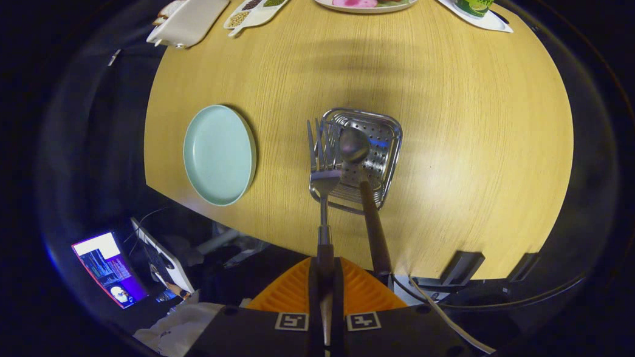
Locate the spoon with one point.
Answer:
(354, 146)

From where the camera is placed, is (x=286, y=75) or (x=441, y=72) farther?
(x=286, y=75)

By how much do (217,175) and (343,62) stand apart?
0.33 metres

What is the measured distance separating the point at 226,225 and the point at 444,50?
549 mm

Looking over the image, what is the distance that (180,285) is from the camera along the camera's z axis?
0.79 m

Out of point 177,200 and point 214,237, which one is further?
point 214,237

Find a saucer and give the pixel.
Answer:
(491, 22)

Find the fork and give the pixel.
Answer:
[323,163]

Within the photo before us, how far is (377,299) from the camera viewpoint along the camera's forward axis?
79 mm

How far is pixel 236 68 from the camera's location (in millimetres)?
316

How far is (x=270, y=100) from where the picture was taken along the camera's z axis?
30.2cm

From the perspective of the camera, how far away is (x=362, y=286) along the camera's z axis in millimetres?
93

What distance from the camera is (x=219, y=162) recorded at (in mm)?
357

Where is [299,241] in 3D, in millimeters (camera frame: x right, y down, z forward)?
(-31, 124, 328)

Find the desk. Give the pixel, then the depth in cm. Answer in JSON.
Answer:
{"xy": [457, 138], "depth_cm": 21.4}

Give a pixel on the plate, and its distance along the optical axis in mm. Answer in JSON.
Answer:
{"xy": [219, 155], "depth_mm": 354}

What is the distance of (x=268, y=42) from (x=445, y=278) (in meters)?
0.57

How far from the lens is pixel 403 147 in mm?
244

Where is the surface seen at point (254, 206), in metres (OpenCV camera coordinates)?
(-0.117, 0.058, 0.351)

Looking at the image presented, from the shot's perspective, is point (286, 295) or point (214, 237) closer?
point (286, 295)

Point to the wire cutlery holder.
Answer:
(384,157)

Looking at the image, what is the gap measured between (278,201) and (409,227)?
0.699ft

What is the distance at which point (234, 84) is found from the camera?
323mm
